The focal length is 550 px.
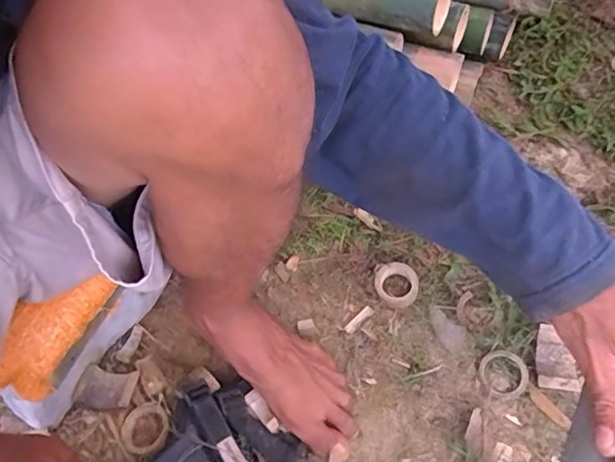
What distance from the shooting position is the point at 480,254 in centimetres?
44.2

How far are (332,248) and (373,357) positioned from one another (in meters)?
0.158

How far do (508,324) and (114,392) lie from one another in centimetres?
47.3

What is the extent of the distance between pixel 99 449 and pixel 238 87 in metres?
0.537

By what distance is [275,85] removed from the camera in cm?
22.9

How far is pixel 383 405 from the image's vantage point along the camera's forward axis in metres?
0.629

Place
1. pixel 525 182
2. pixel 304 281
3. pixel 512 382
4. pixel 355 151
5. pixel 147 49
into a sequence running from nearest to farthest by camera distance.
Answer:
1. pixel 147 49
2. pixel 525 182
3. pixel 355 151
4. pixel 512 382
5. pixel 304 281

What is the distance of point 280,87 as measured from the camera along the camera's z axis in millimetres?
231

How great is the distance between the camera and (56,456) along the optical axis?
1.568 ft

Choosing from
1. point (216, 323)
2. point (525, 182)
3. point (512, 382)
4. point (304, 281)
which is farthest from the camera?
point (304, 281)

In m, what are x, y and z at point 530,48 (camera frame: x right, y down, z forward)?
(0.358, -0.292, 0.883)

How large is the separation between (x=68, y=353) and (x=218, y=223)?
32.7 centimetres

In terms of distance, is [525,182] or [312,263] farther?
[312,263]

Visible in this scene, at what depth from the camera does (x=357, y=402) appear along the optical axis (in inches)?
24.72

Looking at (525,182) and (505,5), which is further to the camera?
(505,5)

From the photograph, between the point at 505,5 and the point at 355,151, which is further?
the point at 505,5

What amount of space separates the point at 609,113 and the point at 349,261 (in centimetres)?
44.9

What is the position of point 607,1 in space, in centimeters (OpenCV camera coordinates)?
(50.3, -38.4, 92.1)

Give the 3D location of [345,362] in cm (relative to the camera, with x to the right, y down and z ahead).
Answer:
(4.6, 15.8, 66.0)

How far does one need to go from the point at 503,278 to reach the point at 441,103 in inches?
5.77

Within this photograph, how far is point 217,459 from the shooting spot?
0.566 m

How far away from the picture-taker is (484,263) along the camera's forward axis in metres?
0.448

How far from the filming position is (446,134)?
40.6 centimetres
